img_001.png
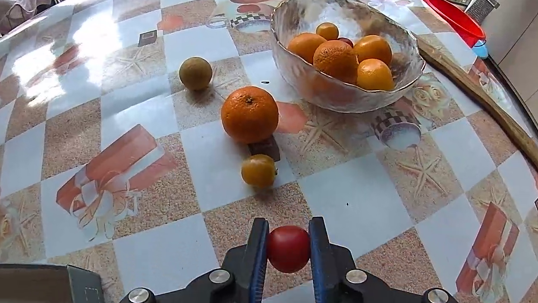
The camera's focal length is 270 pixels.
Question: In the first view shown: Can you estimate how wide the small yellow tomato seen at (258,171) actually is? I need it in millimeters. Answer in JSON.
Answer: {"answer_mm": 22}

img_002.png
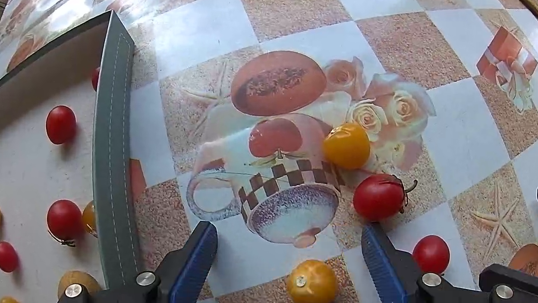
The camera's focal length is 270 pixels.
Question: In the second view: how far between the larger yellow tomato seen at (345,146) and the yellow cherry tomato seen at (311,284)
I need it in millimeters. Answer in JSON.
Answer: {"answer_mm": 61}

